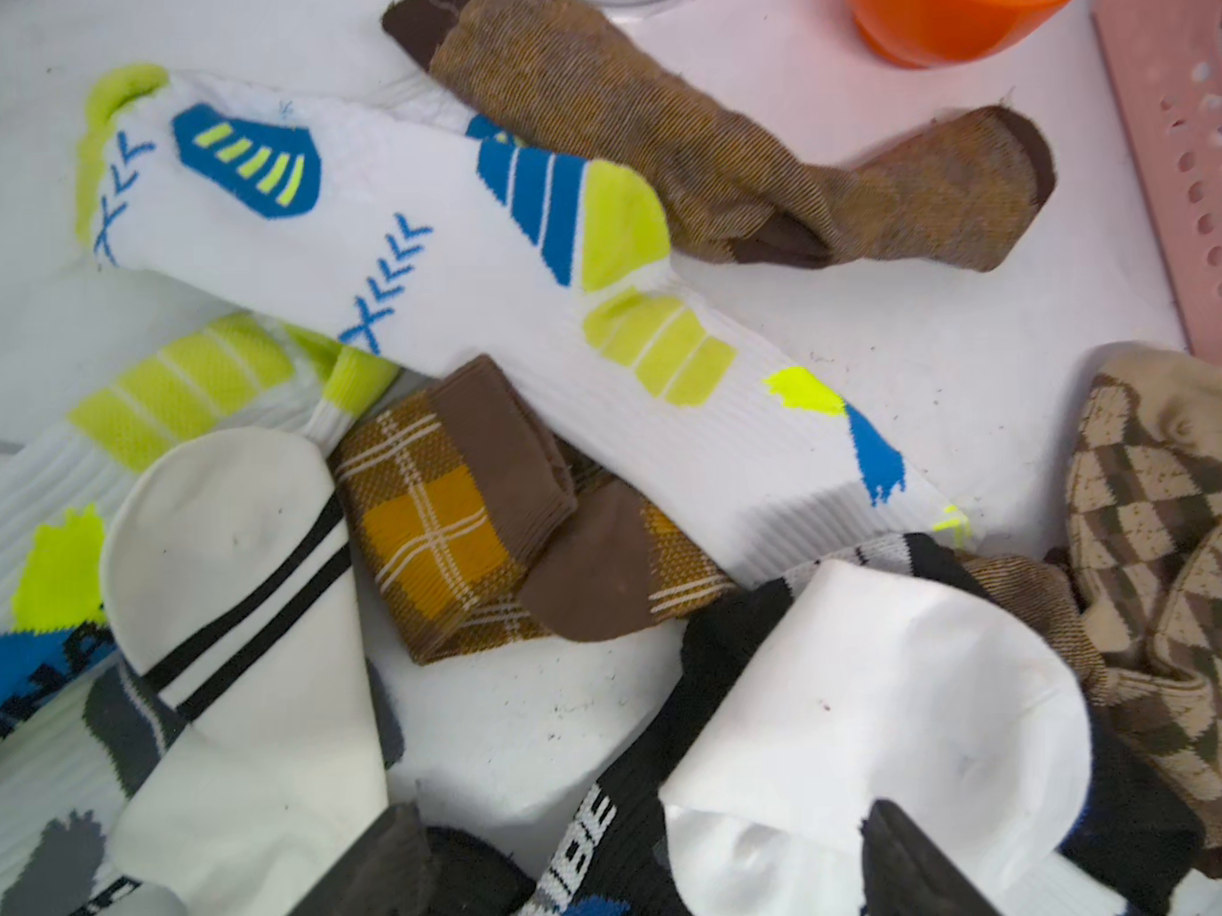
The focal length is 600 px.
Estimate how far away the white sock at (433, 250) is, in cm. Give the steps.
Real span ≈ 32.9 cm
Edge pixels: (101, 84), (957, 512)
Apparent span = √((957 - 101)² + (512 - 84)²) = 957 px
Depth = focal length · real span / apparent span = 600 · 32.9 / 957 = 20.6 cm
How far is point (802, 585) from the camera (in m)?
0.188
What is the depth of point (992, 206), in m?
0.244
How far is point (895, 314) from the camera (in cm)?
25.9
